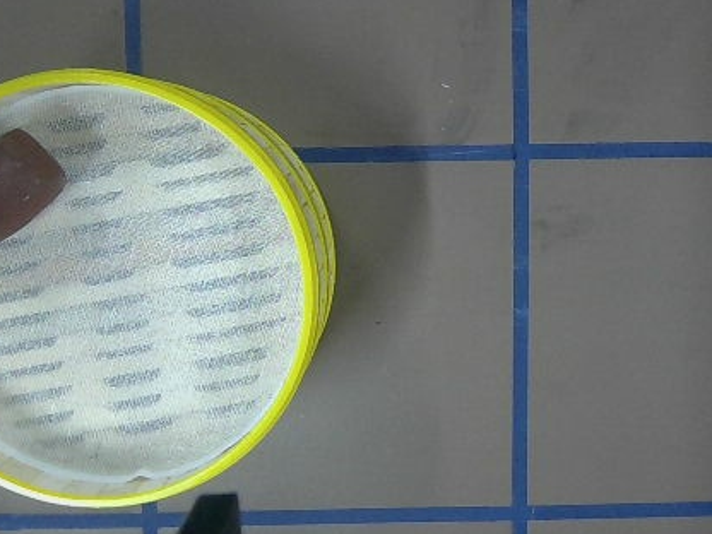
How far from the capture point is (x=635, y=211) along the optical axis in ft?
1.615

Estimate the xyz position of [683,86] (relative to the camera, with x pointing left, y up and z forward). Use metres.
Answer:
(-0.207, 0.114, 0.478)

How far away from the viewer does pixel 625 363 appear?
1.667 ft

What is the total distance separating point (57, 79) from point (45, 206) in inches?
2.60

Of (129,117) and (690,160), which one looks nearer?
(129,117)

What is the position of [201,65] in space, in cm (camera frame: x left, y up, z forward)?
(9.7, 12.6, 49.7)

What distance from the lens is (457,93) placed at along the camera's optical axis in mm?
488

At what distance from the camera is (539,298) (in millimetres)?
505

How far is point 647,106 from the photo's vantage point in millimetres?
481

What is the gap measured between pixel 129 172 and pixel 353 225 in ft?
0.474

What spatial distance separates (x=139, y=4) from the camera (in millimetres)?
494

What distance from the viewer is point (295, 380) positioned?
39.7 centimetres

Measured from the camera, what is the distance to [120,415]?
0.444 meters

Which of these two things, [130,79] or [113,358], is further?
[113,358]

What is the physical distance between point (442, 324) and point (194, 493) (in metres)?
0.198

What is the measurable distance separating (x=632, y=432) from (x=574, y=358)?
0.207 feet

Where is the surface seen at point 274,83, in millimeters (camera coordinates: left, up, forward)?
(51, 116, 496)

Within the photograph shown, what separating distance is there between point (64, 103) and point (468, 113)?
0.763 feet

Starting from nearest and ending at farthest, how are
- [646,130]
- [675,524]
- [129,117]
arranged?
[129,117], [646,130], [675,524]

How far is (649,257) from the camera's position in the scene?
496mm

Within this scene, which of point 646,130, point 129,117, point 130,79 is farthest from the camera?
point 646,130

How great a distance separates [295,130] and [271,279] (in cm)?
11.8

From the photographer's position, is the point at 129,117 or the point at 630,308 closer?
the point at 129,117
